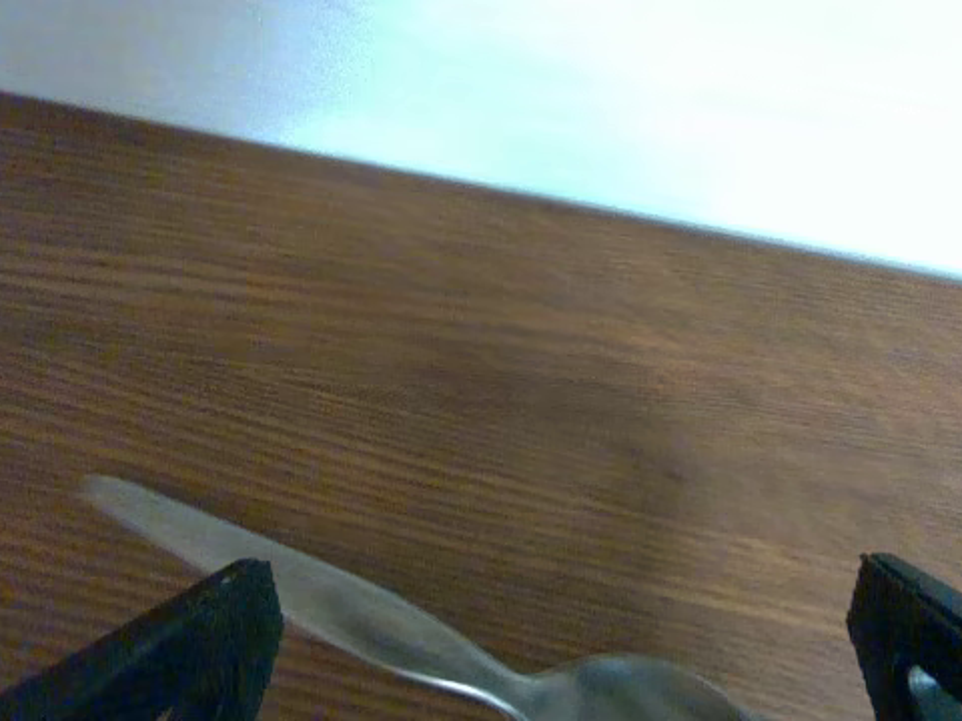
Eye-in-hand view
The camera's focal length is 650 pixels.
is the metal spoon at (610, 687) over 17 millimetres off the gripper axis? Yes.
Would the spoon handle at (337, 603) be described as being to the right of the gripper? No.
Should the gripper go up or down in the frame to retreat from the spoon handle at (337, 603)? up
